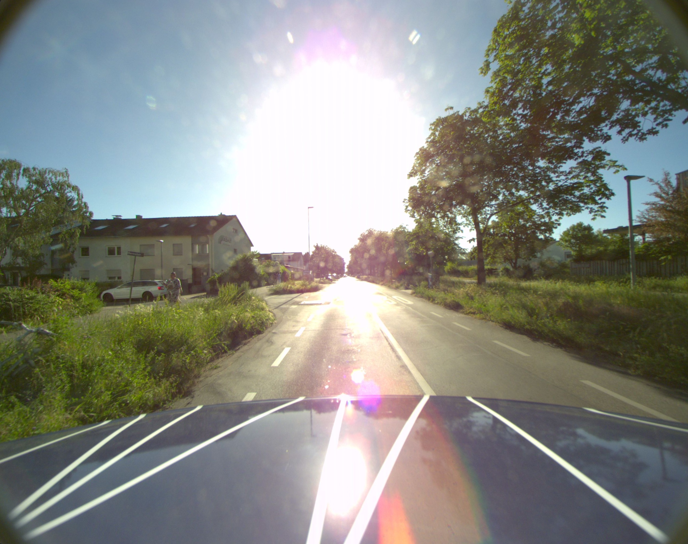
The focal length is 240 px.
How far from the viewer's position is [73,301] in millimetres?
9783

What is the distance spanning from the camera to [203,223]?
29.4m

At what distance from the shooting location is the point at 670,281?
12.1 m

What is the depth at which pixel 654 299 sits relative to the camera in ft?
21.2

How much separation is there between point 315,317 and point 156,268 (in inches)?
1057

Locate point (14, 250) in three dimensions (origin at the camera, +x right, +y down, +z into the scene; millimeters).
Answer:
(-30630, -2260, 22392)

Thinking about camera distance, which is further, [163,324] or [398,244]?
[398,244]

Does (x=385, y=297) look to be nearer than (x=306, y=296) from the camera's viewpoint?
Yes

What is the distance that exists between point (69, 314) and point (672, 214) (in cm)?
2643

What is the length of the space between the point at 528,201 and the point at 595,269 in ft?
30.3

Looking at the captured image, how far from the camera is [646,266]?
13286mm

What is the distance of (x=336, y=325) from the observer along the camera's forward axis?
778cm

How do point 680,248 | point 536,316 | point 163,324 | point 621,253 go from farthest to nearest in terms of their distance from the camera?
1. point 621,253
2. point 680,248
3. point 536,316
4. point 163,324

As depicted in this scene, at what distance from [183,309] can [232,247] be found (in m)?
25.8

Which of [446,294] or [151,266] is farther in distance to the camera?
[151,266]

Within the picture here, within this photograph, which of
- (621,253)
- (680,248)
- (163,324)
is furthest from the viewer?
(621,253)

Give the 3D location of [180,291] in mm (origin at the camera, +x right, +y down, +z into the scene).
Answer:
(-7536, 748, 11029)

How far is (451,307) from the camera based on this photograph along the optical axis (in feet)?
32.4

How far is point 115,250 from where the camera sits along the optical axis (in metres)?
29.2

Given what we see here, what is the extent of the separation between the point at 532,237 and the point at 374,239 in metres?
22.6

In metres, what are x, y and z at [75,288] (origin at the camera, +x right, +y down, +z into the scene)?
(-11.63, 0.61, 10.40)

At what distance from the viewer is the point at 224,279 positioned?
21702mm

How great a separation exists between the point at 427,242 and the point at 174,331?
780 inches
